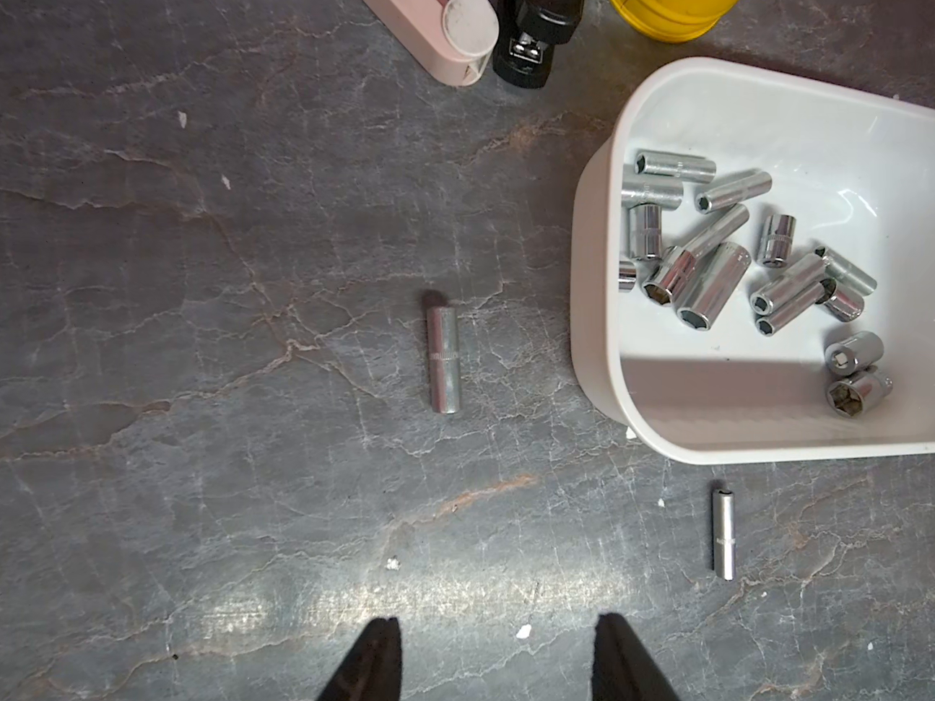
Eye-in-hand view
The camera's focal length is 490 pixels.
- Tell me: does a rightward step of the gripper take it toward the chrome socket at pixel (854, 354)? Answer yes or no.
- Yes.
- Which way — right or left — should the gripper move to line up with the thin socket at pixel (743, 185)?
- Right.
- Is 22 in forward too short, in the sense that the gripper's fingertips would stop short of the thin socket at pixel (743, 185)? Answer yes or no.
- No.
